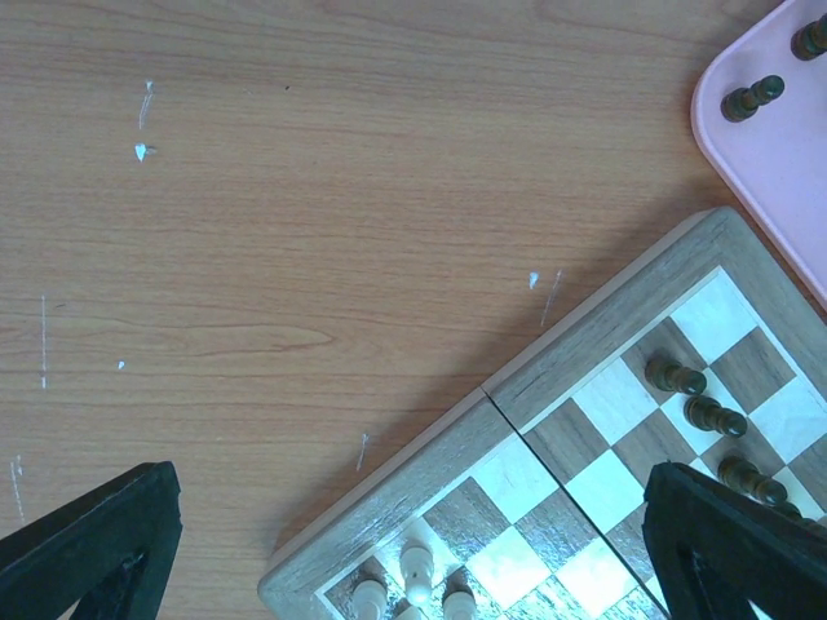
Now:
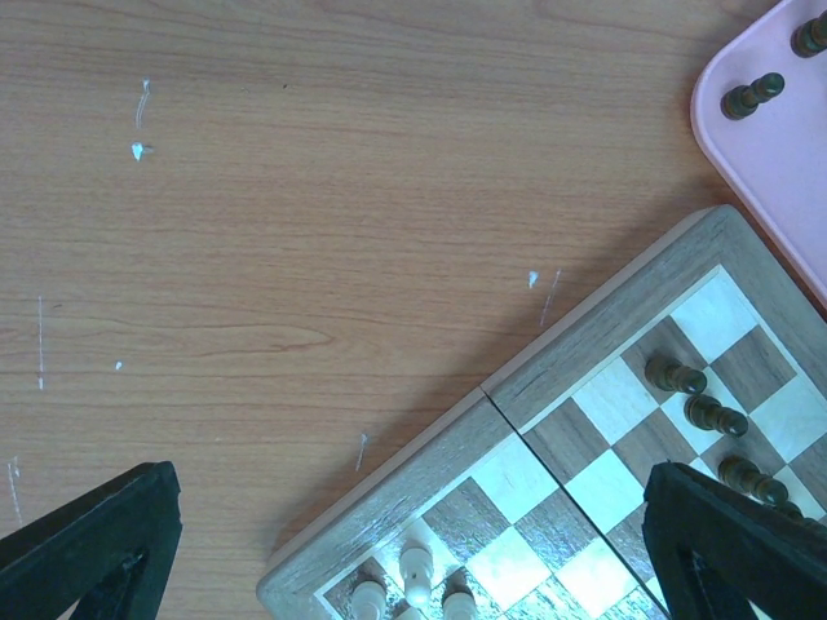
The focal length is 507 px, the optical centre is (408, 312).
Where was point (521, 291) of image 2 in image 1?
[522, 292]
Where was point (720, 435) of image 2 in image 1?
[719, 436]
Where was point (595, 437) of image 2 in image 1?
[595, 437]
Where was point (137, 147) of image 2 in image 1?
[140, 148]
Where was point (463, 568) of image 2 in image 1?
[463, 568]
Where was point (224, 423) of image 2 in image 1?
[226, 422]
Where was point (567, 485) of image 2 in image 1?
[567, 485]
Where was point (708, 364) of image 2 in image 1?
[708, 365]
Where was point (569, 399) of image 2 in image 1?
[569, 400]
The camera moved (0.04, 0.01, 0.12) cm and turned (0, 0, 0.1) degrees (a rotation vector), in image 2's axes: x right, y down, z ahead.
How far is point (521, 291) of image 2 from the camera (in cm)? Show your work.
Same point in image 1: (522, 292)
Lens distortion: small
Corrected for the turn = (522, 292) rotated by (0, 0, -0.1) degrees = (522, 292)
Parallax in x = 522 - 521 = 1 px, too small to triangulate
Depth by eye ≈ 25.4 cm
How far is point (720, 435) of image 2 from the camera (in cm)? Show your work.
Same point in image 1: (719, 436)
Lens distortion: small
Corrected for the turn = (719, 436) rotated by (0, 0, -0.1) degrees = (719, 435)
Parallax in x = 719 - 720 = -1 px, too small to triangulate
Depth by eye ≈ 23.3 cm
